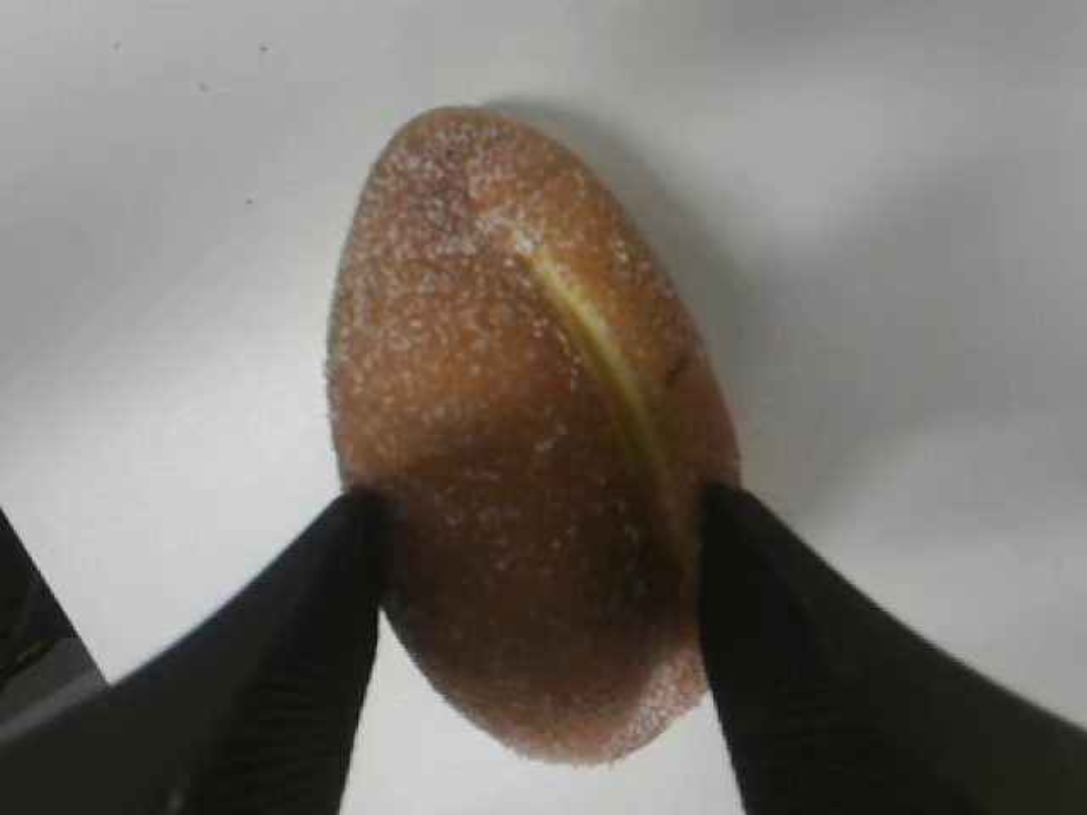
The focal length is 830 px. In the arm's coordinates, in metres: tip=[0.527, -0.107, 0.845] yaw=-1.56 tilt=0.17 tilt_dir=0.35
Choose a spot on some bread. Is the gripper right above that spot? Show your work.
Bread: at (529, 427)
Spot straight below the gripper: (539, 551)
Offset right in the image ≈ -0.001 m
Offset up in the image ≈ 0.021 m
Image right, in the arm's axes = (cos(yaw), sin(yaw)) = (cos(-1.56), sin(-1.56)) = (0.011, -1.000)
Image up, in the arm's axes = (-sin(yaw), cos(yaw)) = (1.000, 0.011)
Move = offset right * image right + offset up * image up = -0.001 * (0.011, -1.000) + 0.021 * (1.000, 0.011) = (0.021, 0.001) m
Goal = tip + move = (0.527, -0.107) + (0.021, 0.001) = (0.548, -0.106) m
Length of the move = sqrt(0.021^2 + 0.001^2) = 0.021 m
Lined up (within 0.02 m)? 0.021 >= 0.02, so no
